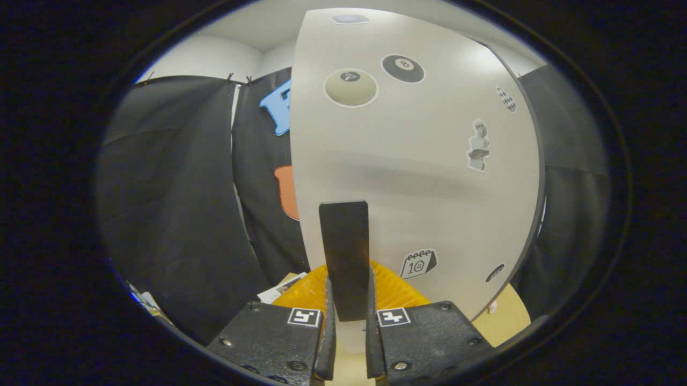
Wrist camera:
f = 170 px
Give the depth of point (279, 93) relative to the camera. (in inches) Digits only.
29.0
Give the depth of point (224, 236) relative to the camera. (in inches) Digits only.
27.8
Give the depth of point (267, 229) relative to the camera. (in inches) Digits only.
33.6
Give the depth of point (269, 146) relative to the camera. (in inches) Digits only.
31.5
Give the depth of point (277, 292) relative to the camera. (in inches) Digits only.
20.7
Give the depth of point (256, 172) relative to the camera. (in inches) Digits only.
32.3
